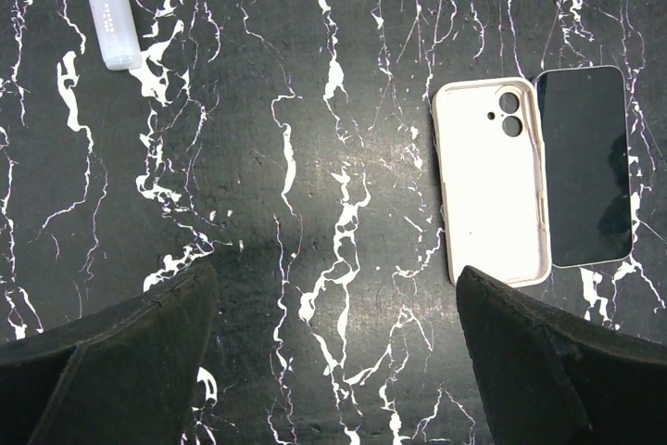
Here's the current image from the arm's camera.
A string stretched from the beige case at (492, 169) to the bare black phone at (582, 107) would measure 0.09 metres.
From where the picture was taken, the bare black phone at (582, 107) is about 0.30 metres away.
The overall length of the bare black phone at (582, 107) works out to 0.15 metres.
